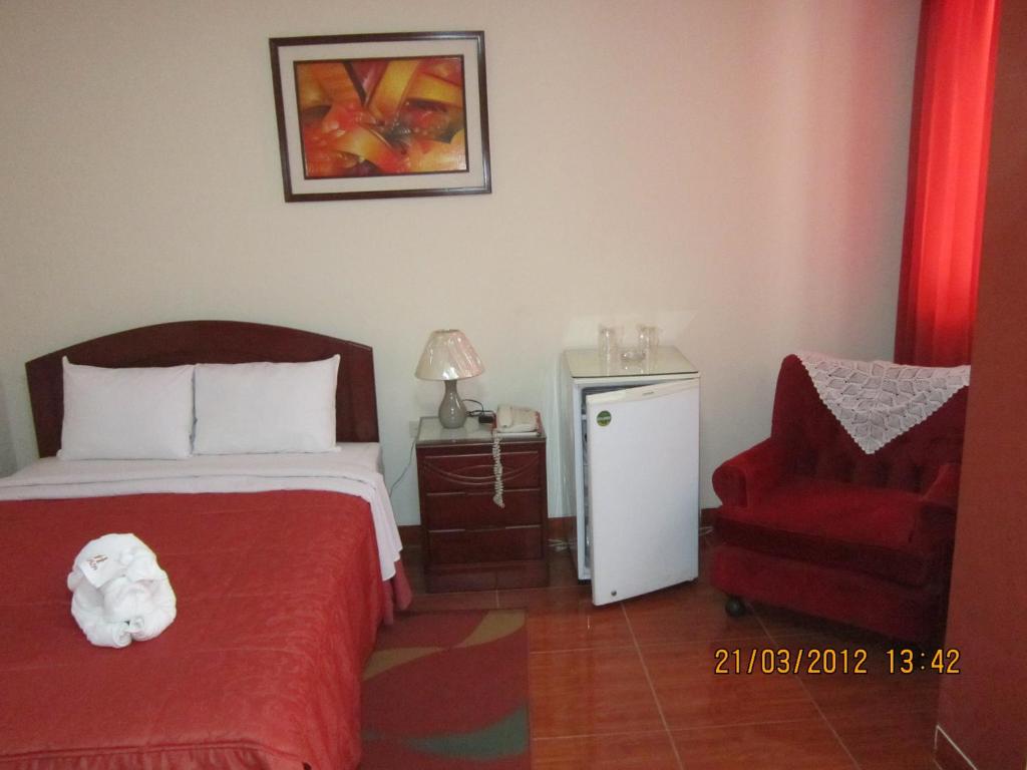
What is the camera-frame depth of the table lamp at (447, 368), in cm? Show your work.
Edges: (467, 336), (439, 419)
Actual size across the view ≈ 34.2 cm
Size in pixels = √((467 − 439)² + (419 − 336)²) = 88 px
Focal length ≈ 810 px
Depth = focal length × actual size ÷ size in pixels = 810 × 34.2 ÷ 88 = 314.8 cm
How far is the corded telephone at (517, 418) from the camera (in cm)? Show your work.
Edges: (495, 419), (539, 419)
Actual size across the view ≈ 17.5 cm
Size in pixels = 539 − 495 = 44 px
Depth = focal length × actual size ÷ size in pixels = 810 × 17.5 ÷ 44 = 322.2 cm
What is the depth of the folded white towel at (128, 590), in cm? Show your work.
Edges: (120, 533), (120, 648)
Actual size across the view ≈ 27.4 cm
Size in pixels = 648 − 533 = 115 px
Depth = focal length × actual size ÷ size in pixels = 810 × 27.4 ÷ 115 = 193.0 cm
